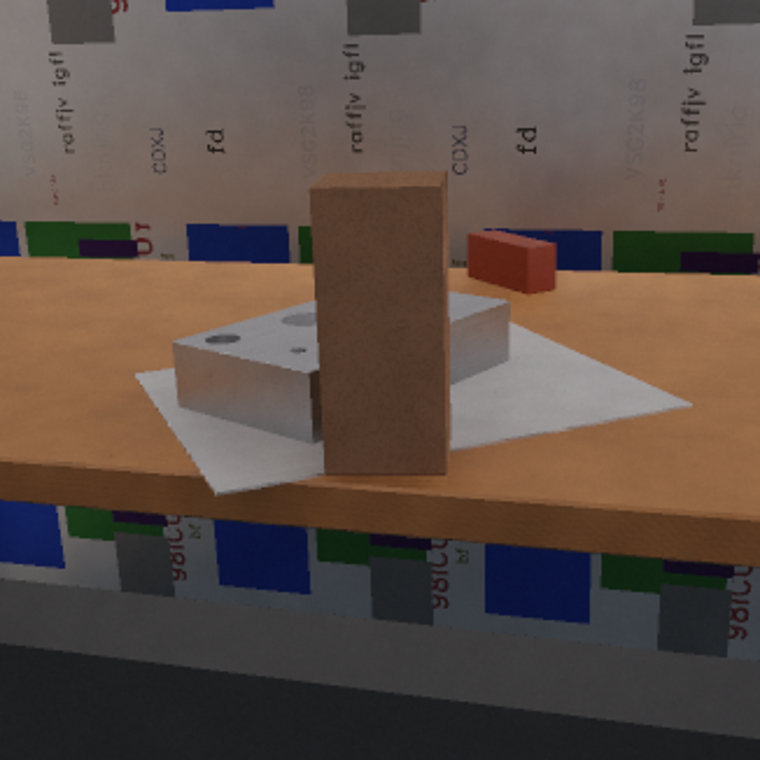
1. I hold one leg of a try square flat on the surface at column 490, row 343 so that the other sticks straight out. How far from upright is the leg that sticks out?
90°
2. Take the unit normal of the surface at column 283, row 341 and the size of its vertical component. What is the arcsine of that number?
90°
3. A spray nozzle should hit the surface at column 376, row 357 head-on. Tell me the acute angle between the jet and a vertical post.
90°
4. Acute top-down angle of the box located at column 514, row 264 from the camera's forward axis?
29°
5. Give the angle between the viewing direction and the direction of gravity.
73°
